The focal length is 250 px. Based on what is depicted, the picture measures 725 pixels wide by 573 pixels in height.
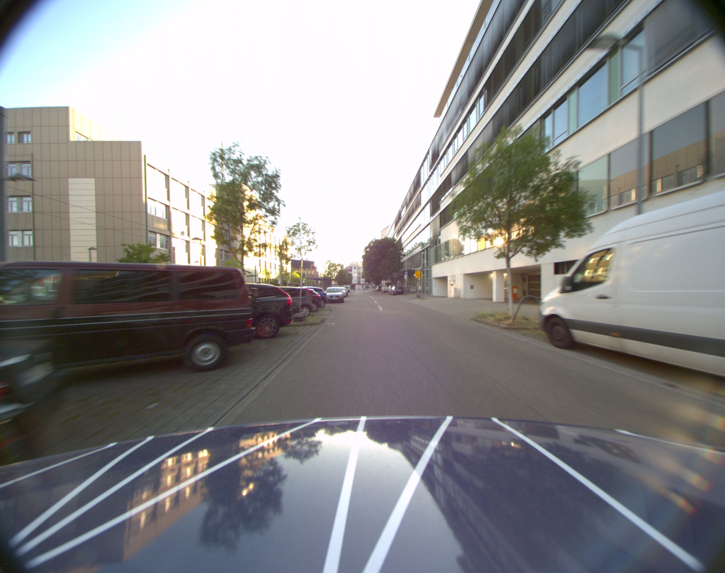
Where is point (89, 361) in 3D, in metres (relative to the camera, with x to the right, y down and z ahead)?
(-4.06, 1.07, 3.76)

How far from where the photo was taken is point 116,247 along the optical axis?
34553mm

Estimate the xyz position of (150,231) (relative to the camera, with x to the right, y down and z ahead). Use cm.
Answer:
(-3009, -809, 3589)

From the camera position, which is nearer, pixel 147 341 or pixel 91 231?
pixel 147 341

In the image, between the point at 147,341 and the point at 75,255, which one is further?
the point at 75,255

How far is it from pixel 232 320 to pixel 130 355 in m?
1.50

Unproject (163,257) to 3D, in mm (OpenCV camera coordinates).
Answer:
(-26405, -4151, 33501)

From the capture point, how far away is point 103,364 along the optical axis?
12.7 feet

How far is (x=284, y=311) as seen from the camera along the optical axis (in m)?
7.88

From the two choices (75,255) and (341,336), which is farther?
(75,255)

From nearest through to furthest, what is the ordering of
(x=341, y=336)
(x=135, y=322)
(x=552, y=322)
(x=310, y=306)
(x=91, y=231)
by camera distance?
1. (x=135, y=322)
2. (x=552, y=322)
3. (x=341, y=336)
4. (x=310, y=306)
5. (x=91, y=231)

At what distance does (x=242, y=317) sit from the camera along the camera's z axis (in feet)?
16.2

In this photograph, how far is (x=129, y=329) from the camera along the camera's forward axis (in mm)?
4018

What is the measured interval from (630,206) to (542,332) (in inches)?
272

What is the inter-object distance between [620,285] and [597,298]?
1.63 ft

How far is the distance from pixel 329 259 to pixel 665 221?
4613 cm

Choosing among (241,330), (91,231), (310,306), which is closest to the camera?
(241,330)

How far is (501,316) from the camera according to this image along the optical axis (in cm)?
1021

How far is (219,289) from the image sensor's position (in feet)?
19.4

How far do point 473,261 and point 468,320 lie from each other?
40.3 ft

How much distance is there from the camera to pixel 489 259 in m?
19.0

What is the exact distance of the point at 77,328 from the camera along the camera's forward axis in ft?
12.1

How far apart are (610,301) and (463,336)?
395 centimetres
